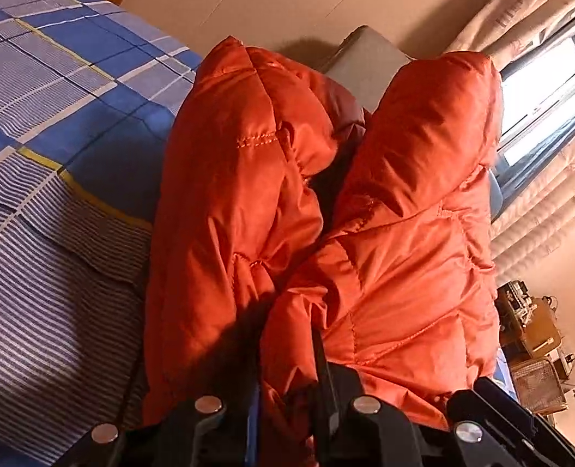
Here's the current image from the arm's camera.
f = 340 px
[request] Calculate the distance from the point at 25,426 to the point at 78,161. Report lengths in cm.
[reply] About 16.2 cm
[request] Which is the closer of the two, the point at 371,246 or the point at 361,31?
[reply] The point at 371,246
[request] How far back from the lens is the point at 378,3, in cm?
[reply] About 127.7 cm
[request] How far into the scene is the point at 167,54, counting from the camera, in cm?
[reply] About 40.2 cm
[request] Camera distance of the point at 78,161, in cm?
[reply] About 18.5 cm
